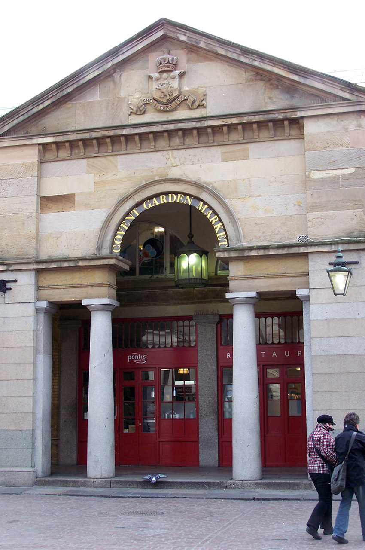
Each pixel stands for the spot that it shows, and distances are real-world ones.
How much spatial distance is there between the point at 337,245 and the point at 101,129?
18.7 feet

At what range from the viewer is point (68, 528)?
405 inches

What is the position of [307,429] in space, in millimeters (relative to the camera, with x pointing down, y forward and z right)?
(3031, 13188, 2443)

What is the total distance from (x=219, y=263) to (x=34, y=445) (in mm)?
6457

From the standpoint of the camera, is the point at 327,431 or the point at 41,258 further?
the point at 41,258

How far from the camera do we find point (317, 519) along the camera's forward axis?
919cm

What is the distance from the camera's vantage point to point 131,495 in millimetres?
13016

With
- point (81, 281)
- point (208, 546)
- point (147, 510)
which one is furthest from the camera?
point (81, 281)

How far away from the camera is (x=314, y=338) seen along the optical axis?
13.1 metres

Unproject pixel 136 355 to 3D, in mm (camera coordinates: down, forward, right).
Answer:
(2092, 17406, -1182)

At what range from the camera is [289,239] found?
13.7 metres

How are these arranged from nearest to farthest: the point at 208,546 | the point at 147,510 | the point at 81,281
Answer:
the point at 208,546 < the point at 147,510 < the point at 81,281

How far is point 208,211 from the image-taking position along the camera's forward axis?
47.0 ft

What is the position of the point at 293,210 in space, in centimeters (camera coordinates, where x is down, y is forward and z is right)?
(-133, 1381, 229)

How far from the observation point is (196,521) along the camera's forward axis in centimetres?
1064

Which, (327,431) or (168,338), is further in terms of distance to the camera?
(168,338)

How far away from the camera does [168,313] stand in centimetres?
1733

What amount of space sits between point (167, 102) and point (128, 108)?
943 millimetres

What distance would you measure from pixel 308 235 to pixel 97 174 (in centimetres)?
490

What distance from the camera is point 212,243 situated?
1780 centimetres

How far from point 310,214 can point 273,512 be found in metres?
5.80

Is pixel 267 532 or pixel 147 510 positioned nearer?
pixel 267 532

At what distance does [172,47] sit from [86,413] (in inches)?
367
